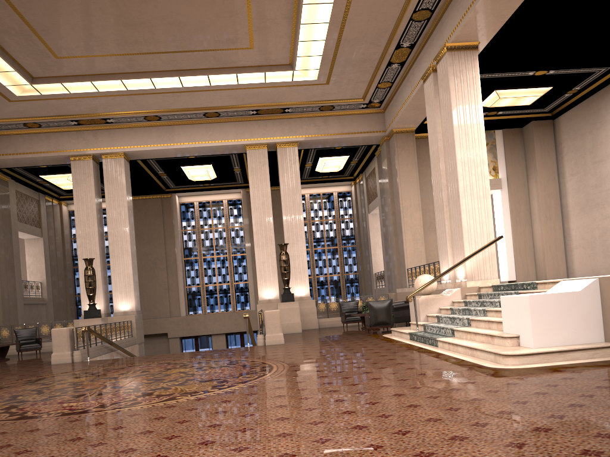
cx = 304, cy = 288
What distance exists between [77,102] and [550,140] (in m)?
15.1

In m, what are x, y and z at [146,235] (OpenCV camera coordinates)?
(-7.26, -2.44, 24.00)

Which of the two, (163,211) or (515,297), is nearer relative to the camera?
(515,297)

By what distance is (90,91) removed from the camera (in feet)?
48.4

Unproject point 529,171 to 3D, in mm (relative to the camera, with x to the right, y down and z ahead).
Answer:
(7745, -4066, 18124)

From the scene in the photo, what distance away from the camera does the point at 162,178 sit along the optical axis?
2176 centimetres

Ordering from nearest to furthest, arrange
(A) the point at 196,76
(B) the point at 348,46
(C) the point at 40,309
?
(B) the point at 348,46 < (A) the point at 196,76 < (C) the point at 40,309

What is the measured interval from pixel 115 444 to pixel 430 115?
37.4ft

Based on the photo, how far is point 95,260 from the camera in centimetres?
1726

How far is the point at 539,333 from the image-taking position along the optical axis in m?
6.54

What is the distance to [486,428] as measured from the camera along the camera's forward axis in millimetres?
3634

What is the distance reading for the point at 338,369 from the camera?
7.21m

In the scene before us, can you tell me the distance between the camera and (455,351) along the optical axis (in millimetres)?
8043

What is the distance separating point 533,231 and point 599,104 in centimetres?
448

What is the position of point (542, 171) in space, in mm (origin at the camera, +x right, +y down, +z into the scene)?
(7991, -3953, 17623)

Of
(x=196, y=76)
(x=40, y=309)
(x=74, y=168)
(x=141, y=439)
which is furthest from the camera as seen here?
(x=40, y=309)

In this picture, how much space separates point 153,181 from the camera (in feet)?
71.1

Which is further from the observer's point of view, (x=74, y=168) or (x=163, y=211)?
(x=163, y=211)

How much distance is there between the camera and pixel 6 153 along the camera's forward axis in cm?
1699

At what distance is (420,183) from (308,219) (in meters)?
8.05

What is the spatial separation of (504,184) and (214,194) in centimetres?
1305

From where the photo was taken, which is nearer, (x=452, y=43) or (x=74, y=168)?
(x=452, y=43)

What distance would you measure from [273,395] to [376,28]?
406 inches
